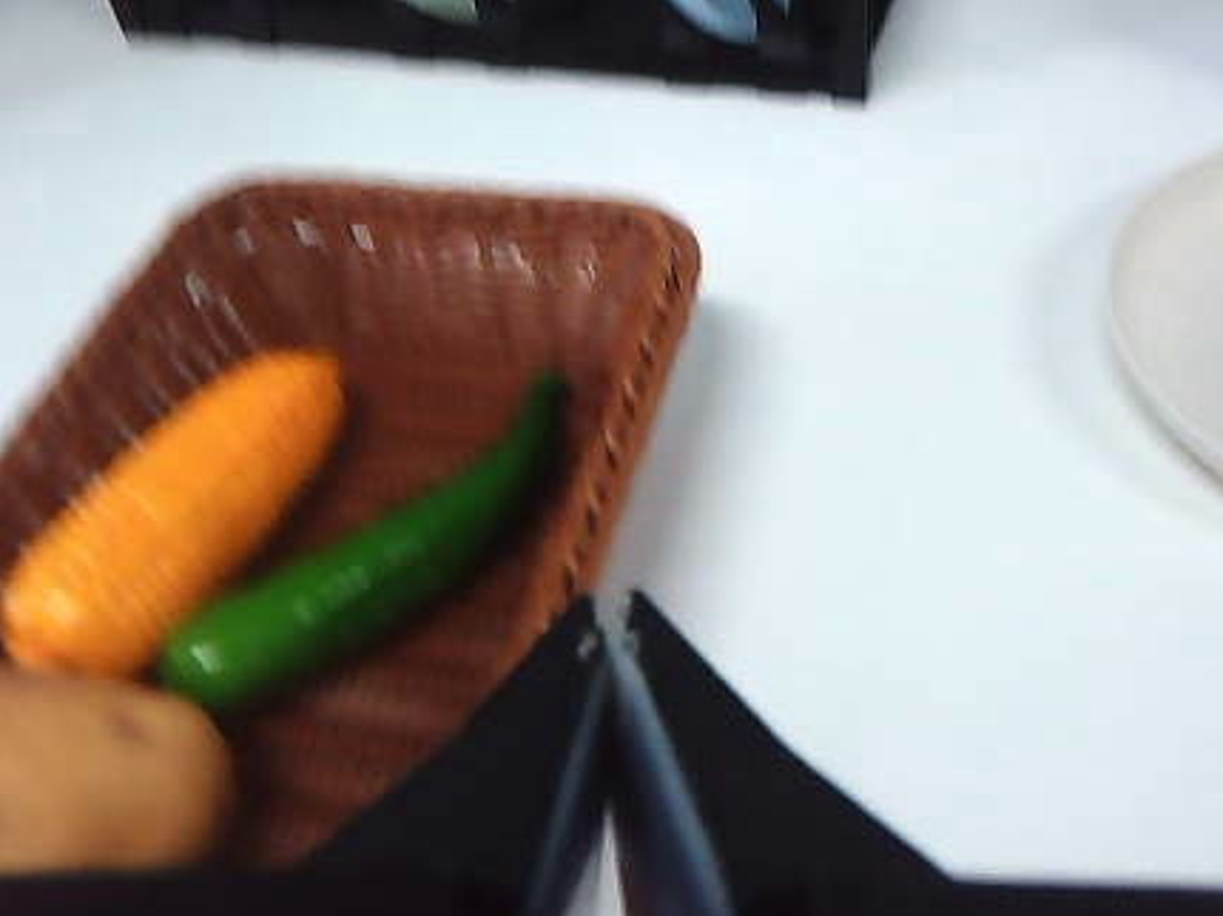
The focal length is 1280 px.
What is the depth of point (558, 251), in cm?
44.9
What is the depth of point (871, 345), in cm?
47.3
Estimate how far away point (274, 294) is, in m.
0.48
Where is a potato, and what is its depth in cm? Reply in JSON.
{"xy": [35, 778], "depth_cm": 30.3}
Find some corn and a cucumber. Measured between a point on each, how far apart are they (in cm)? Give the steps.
Corn: pixel (169, 507), depth ≈ 37.3 cm
Cucumber: pixel (376, 570), depth ≈ 37.1 cm
Gap in the image plane ≈ 6.3 cm
Depth gap = 37.3 - 37.1 = 0.2 cm
Distance = √(gap in the image plane² + depth gap²) = √(6.3² + 0.2²) = 6.3 cm
